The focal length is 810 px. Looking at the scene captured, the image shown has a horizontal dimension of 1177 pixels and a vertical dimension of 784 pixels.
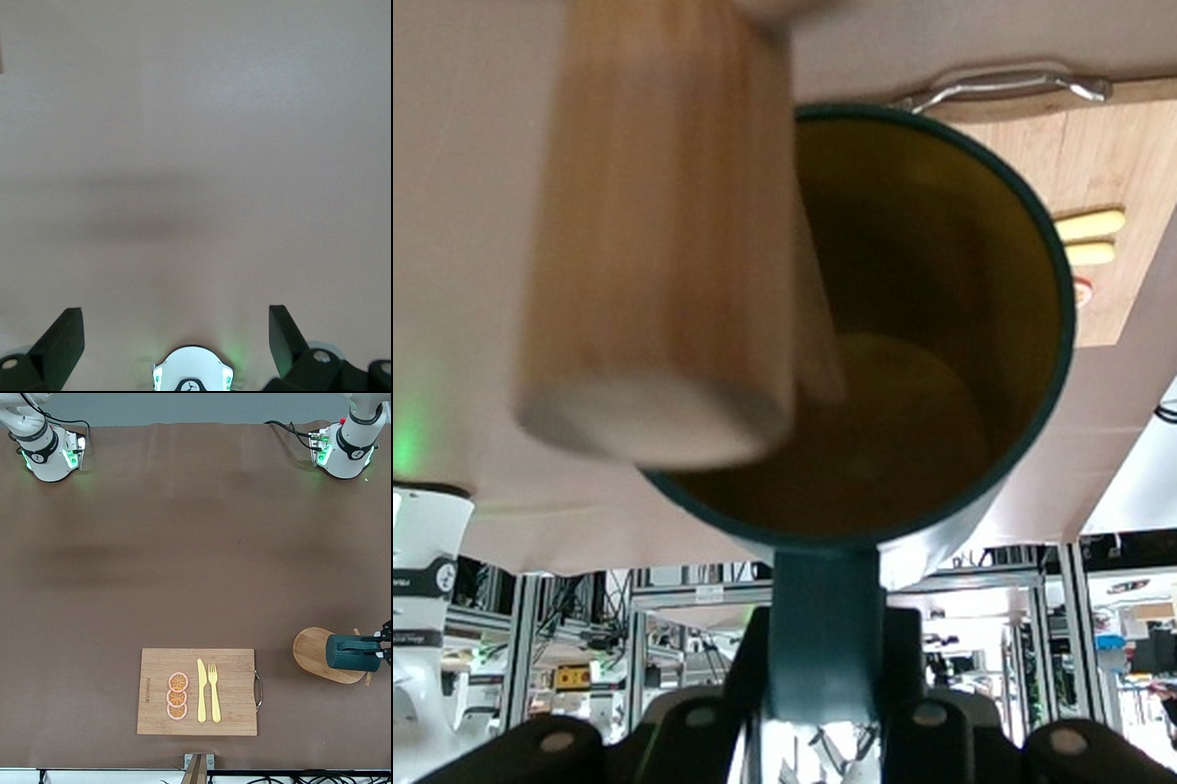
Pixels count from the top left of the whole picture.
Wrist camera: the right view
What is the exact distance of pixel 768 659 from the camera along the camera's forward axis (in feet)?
0.451

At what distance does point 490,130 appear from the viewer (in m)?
0.476

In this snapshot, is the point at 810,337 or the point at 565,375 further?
the point at 810,337

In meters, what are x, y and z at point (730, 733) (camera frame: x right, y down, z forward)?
(-0.007, 0.048, 0.117)

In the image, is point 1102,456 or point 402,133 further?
point 1102,456

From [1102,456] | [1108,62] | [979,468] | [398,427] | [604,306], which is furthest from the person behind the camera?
[1102,456]

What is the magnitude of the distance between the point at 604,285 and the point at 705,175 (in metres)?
0.014

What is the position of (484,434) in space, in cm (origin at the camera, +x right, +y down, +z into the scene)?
(-33.9, 4.7, 96.8)

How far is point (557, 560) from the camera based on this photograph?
1702 mm

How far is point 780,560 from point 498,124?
0.415 m

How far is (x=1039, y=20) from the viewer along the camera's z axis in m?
0.387

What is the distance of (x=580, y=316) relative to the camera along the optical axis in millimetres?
69

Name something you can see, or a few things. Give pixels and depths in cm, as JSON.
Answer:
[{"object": "post", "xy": [659, 160], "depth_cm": 7.3}]

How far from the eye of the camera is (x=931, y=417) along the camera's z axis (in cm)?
20.2

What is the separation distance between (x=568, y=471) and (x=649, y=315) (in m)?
1.082

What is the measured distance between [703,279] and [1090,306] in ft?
2.050

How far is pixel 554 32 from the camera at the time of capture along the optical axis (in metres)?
0.408

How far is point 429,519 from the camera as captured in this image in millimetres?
1149
